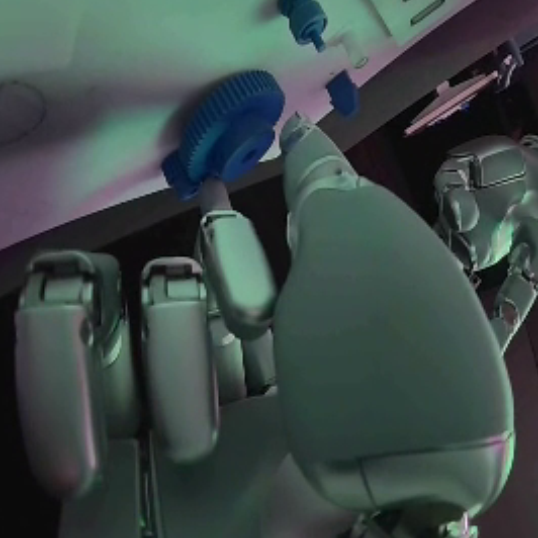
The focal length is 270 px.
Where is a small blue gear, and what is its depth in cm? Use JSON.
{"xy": [233, 128], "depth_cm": 12.2}
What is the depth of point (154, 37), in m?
0.069
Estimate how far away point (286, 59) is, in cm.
12.7
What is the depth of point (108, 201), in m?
0.142
